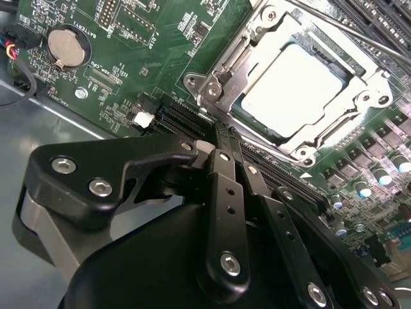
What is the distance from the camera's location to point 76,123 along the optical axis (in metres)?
0.163

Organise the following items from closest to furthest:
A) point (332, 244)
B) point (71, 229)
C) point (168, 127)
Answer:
1. point (71, 229)
2. point (332, 244)
3. point (168, 127)

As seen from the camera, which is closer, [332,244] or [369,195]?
[332,244]

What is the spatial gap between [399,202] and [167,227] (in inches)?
7.56

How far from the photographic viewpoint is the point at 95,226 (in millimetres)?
68

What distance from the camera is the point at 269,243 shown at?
82 millimetres

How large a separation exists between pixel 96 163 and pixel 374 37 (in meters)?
0.139

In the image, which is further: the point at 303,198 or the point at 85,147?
the point at 303,198

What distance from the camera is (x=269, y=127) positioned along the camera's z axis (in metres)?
0.151

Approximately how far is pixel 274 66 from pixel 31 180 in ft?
0.379

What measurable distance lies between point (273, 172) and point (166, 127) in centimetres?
7.9

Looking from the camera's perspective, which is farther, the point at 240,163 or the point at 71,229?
the point at 240,163

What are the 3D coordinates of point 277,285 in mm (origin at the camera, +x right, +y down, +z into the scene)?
(20, 37, 70)

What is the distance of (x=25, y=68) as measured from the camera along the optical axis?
134 millimetres

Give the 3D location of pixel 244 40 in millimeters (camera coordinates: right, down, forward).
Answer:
(20, -55, 125)

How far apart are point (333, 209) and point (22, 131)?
217mm

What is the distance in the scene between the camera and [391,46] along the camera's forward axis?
126 mm

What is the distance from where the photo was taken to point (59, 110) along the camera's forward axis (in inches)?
6.36

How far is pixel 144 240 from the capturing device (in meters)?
0.066

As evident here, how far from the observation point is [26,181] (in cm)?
6.8

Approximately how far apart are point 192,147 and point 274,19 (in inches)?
2.85

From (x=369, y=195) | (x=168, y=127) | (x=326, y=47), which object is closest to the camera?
(x=326, y=47)

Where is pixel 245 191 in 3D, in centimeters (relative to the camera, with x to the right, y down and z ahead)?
(1.8, 1.6, 10.8)
